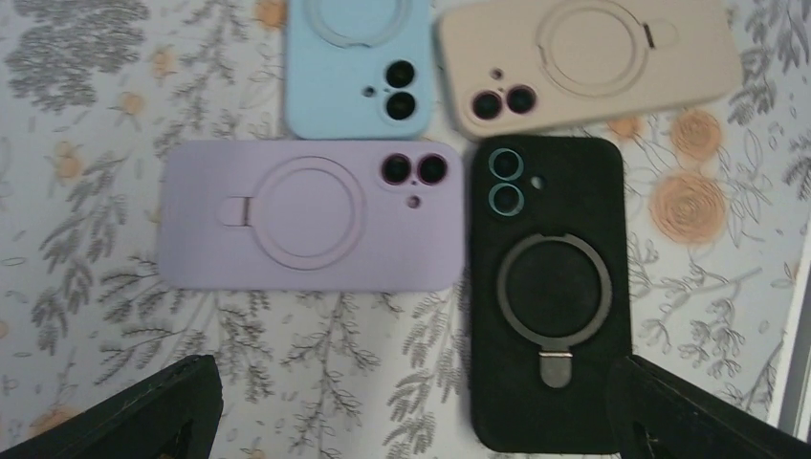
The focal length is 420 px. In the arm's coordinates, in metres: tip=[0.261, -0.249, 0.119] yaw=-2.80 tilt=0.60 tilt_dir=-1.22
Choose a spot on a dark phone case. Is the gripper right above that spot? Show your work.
Dark phone case: pixel (533, 418)
Where the gripper would land: (418, 335)
Error right in the picture ≈ 0.051 m
Error up in the picture ≈ -0.037 m
Picture right, in the arm's axes = (cos(yaw), sin(yaw)) = (cos(-2.80), sin(-2.80)) = (-0.942, -0.335)
Picture up, in the arm's axes = (-sin(yaw), cos(yaw)) = (0.335, -0.942)
Move = error right · picture right + error up · picture up = 0.051 · (-0.942, -0.335) + (-0.037) · (0.335, -0.942) = (-0.060, 0.018) m
Goal = tip + move = (0.261, -0.249) + (-0.060, 0.018) = (0.201, -0.231) m
Distance to move = √((-0.060)² + 0.018²) = 0.063 m
Lined up (within 0.02 m)? 0.063 ≥ 0.02, so no
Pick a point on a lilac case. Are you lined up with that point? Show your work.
Lilac case: pixel (285, 217)
Where the gripper would land: (418, 335)
Error right in the picture ≈ -0.064 m
Error up in the picture ≈ 0.058 m
Picture right, in the arm's axes = (cos(yaw), sin(yaw)) = (cos(-2.80), sin(-2.80)) = (-0.942, -0.335)
Picture up, in the arm's axes = (-sin(yaw), cos(yaw)) = (0.335, -0.942)
Move = error right · picture right + error up · picture up = -0.064 · (-0.942, -0.335) + 0.058 · (0.335, -0.942) = (0.080, -0.033) m
Goal = tip + move = (0.261, -0.249) + (0.080, -0.033) = (0.341, -0.282) m
Distance to move = √(0.080² + (-0.033)²) = 0.087 m
Lined up (within 0.02 m)? 0.087 ≥ 0.02, so no
